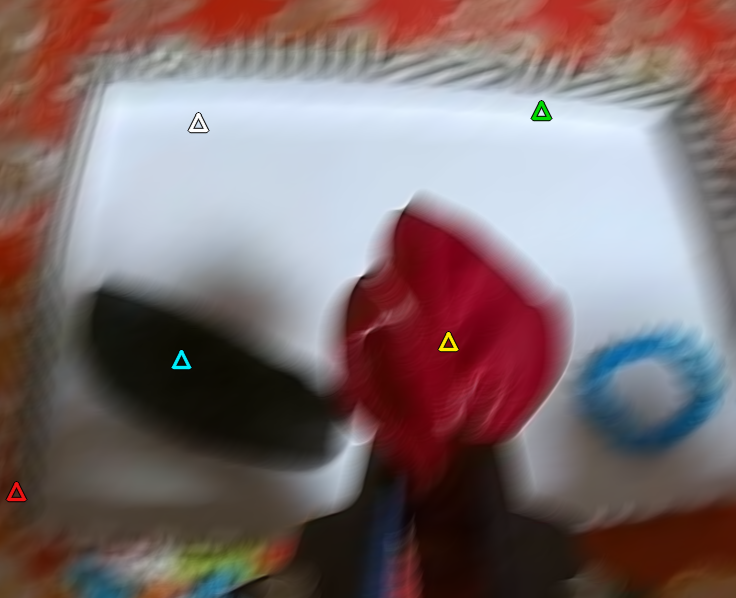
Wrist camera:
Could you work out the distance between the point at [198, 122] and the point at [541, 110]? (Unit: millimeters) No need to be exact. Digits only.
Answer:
186
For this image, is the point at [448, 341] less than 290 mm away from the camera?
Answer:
Yes.
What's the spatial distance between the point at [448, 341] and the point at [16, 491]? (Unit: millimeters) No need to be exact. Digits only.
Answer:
179
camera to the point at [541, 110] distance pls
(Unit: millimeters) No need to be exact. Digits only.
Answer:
355
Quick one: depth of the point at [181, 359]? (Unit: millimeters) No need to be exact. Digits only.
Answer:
238
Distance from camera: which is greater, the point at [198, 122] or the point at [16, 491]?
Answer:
point at [198, 122]
